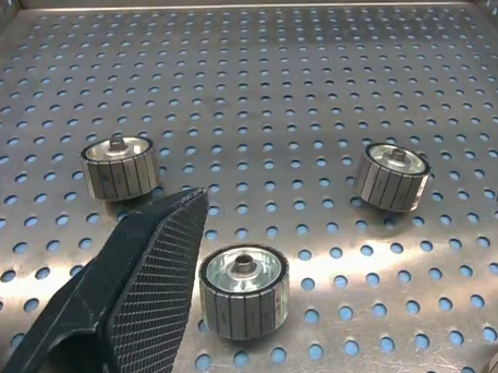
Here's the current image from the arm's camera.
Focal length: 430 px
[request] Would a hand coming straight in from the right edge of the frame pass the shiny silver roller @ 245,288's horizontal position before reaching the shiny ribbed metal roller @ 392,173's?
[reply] No.
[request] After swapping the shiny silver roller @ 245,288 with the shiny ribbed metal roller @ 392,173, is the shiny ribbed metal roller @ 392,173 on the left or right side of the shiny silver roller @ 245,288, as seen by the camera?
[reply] Left.
